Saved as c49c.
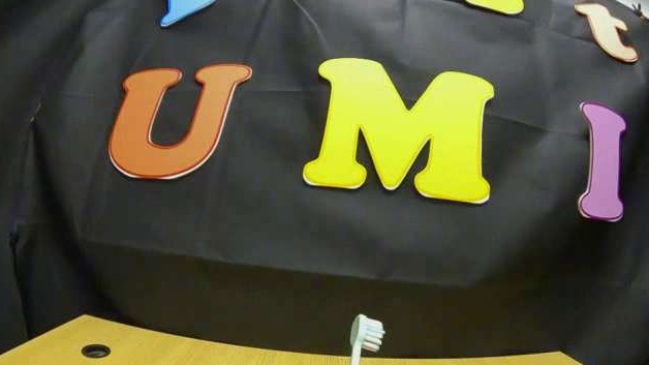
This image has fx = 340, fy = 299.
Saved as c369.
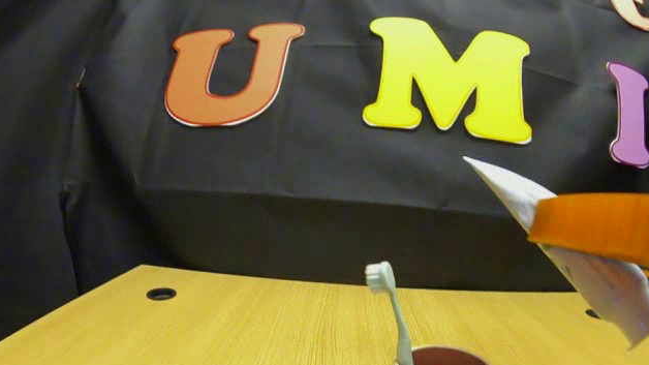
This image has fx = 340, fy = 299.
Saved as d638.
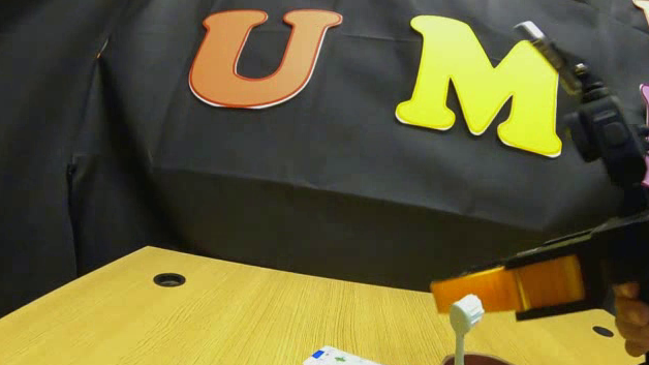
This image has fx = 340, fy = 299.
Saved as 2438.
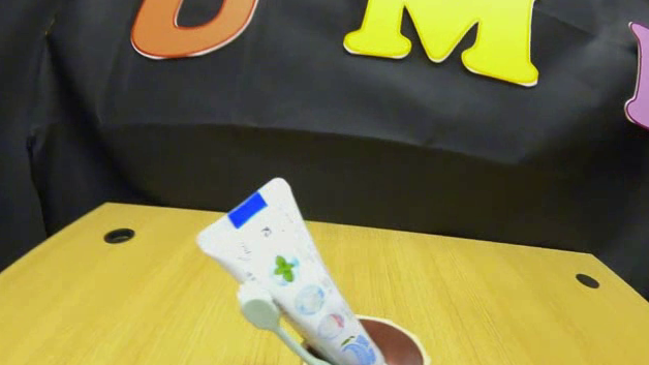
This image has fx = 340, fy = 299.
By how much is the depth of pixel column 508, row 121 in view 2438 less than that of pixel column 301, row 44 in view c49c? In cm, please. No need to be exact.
15 cm
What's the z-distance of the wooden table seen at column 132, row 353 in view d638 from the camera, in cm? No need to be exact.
25 cm
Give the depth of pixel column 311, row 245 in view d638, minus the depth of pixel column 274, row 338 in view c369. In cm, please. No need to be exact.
22 cm
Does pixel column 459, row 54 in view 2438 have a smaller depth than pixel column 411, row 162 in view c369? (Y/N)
Y
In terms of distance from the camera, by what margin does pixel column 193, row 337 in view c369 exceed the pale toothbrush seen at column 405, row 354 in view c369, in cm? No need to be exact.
16 cm
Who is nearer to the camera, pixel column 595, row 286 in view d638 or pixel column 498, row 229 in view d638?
pixel column 595, row 286 in view d638
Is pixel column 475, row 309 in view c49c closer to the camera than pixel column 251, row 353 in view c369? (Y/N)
N
